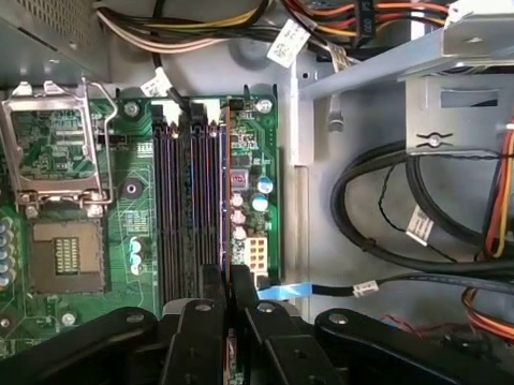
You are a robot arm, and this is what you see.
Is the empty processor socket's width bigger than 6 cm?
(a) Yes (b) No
(b)
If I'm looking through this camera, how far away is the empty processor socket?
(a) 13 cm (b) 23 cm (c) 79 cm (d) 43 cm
(b)
